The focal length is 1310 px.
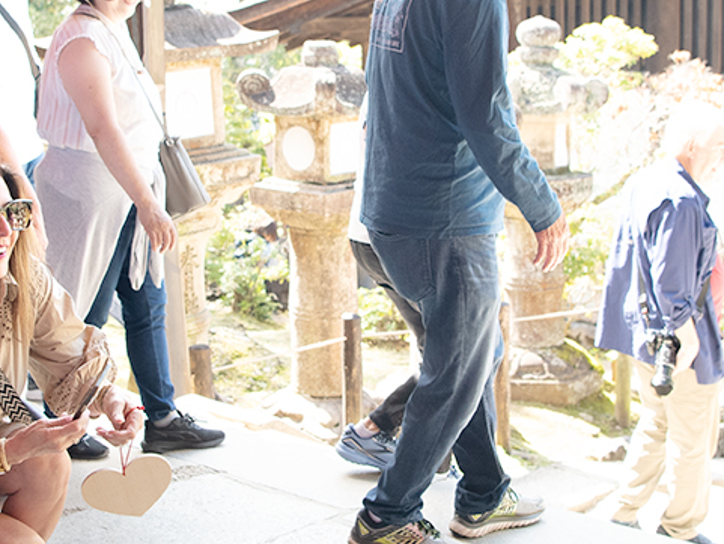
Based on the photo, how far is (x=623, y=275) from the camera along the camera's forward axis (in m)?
5.15

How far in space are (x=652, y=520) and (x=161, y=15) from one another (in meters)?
3.20

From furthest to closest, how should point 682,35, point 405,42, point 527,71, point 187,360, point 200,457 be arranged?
point 682,35 → point 527,71 → point 187,360 → point 200,457 → point 405,42

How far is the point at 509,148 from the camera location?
3140mm

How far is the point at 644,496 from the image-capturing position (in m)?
5.82

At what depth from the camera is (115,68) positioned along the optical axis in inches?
149

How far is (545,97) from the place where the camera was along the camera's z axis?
8138 millimetres

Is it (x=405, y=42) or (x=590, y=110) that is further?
(x=590, y=110)

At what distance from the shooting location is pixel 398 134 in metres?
3.30

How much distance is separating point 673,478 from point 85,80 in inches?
123

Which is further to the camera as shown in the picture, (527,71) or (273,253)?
(273,253)

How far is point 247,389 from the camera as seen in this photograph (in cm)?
1138

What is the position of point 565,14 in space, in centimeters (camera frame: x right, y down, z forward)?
(179, -226, 1145)

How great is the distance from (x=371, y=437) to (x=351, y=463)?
0.34 feet

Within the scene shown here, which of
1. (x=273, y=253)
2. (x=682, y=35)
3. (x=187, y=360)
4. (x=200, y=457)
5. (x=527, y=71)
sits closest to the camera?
(x=200, y=457)

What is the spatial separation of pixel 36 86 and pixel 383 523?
2040mm

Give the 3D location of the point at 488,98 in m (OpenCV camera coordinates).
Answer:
(0.30, -0.42, 3.14)

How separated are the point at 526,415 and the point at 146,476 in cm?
679

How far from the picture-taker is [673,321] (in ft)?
16.2

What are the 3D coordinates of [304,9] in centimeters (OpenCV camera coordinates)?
(-52, -239, 1187)

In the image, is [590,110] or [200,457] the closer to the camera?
[200,457]

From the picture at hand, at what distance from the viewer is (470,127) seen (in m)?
3.16

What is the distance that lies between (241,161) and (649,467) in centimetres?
352
